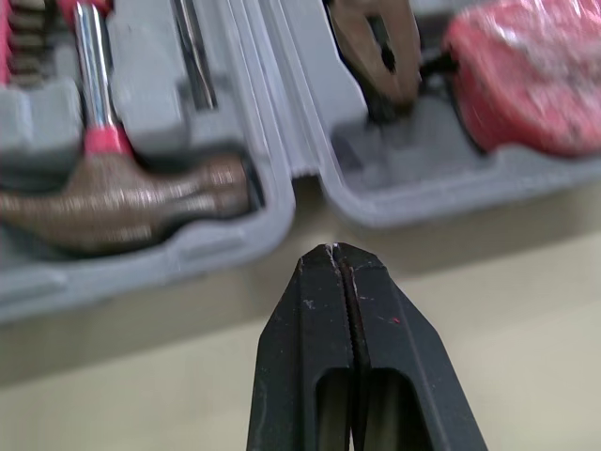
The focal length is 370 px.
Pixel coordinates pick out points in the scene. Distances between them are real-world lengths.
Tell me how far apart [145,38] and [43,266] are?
0.070m

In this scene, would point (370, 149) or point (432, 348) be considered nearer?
point (432, 348)

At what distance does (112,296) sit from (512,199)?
108 mm

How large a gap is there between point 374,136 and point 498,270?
54 millimetres

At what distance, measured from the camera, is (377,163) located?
112 mm

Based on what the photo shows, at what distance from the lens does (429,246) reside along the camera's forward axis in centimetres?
11.2

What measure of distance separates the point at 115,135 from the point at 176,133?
0.63 inches

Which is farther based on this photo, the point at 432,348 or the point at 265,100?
the point at 265,100

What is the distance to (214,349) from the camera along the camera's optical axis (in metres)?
0.100

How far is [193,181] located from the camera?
3.74 inches

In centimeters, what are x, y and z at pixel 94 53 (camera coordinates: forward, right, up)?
(10.8, -6.1, 5.1)

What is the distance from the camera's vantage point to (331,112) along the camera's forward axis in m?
0.106

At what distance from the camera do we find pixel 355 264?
0.082 metres

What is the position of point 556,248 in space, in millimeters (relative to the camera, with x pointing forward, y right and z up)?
(110, 77, -7)

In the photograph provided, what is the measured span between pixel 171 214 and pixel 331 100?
0.182ft

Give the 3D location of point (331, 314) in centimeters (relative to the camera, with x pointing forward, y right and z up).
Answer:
(6.5, 0.5, -1.6)

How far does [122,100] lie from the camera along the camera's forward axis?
103 millimetres

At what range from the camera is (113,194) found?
0.092m

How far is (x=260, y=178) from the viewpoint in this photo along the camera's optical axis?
0.095 m

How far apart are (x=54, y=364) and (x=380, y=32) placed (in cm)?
13.4
